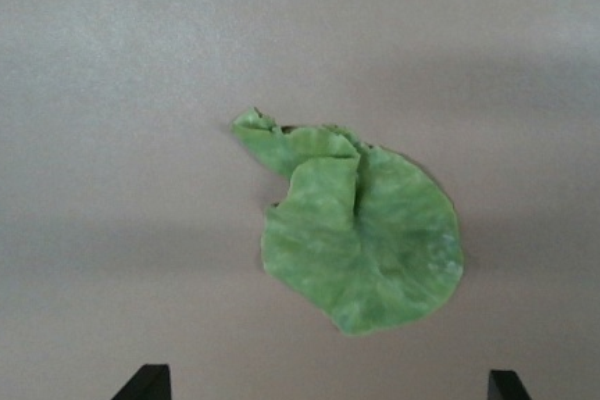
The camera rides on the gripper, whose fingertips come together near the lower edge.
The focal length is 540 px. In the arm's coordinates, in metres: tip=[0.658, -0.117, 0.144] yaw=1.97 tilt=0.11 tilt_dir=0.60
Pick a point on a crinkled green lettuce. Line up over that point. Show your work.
Crinkled green lettuce: at (361, 238)
Spot straight below the gripper: (339, 256)
Offset right in the image ≈ 0.012 m
Offset up in the image ≈ 0.009 m
Image right, in the arm's axes = (cos(yaw), sin(yaw)) = (cos(1.97), sin(1.97)) = (-0.389, 0.921)
Image up, in the arm's axes = (-sin(yaw), cos(yaw)) = (-0.921, -0.389)
Move = offset right × image right + offset up × image up = 0.012 × (-0.389, 0.921) + 0.009 × (-0.921, -0.389) = (-0.013, 0.008) m
Goal = tip + move = (0.658, -0.117) + (-0.013, 0.008) = (0.645, -0.109) m
Length of the move = √((-0.013)² + 0.008²) = 0.015 m
Already lined up (within 0.02 m)? 0.015 < 0.02, so yes
